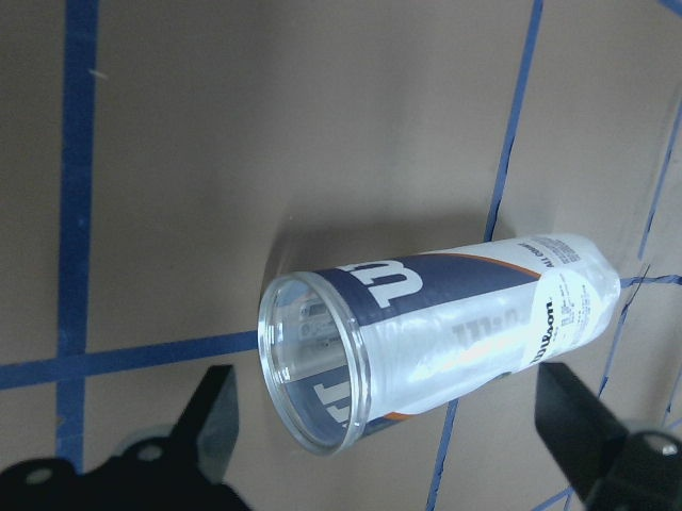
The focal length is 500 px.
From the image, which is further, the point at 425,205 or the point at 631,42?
the point at 631,42

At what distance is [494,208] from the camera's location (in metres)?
0.322

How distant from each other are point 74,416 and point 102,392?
0.044ft

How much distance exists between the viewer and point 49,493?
8.8 cm

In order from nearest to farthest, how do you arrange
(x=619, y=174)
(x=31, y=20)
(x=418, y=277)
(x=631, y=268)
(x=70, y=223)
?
(x=31, y=20) → (x=70, y=223) → (x=418, y=277) → (x=619, y=174) → (x=631, y=268)

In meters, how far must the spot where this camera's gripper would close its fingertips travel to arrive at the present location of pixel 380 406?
0.037

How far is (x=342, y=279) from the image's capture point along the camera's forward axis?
0.666ft

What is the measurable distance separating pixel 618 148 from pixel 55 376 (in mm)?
408

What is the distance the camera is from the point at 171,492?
0.085 m

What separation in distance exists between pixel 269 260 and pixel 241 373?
5.7cm

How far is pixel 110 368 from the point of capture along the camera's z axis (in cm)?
20.0

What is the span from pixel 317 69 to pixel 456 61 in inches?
3.53

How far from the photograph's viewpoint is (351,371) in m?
0.182

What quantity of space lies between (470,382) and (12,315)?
18.5 centimetres

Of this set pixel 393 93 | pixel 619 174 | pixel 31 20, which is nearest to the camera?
pixel 31 20

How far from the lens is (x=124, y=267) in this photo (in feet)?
0.633

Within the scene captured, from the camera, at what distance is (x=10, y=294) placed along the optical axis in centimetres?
17.2

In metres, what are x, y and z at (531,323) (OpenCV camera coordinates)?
(0.088, 0.034, 0.243)

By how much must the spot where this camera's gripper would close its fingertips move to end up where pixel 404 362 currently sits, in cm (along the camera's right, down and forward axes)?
(1.0, 0.4, 3.6)

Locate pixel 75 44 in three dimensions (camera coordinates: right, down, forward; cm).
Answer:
(-9.1, -6.9, 16.4)

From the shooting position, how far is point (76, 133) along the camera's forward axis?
0.562 feet

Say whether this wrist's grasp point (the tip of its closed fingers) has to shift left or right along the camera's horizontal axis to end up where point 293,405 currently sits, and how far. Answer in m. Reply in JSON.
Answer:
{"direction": "left", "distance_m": 0.037}

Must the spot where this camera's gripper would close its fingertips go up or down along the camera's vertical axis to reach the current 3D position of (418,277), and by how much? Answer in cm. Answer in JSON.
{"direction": "up", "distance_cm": 2.8}

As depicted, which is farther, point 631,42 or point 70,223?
point 631,42

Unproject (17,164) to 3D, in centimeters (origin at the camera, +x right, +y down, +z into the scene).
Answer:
(-10.9, -2.9, 16.4)

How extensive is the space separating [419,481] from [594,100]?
0.301 meters

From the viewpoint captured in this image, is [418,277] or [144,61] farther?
[418,277]
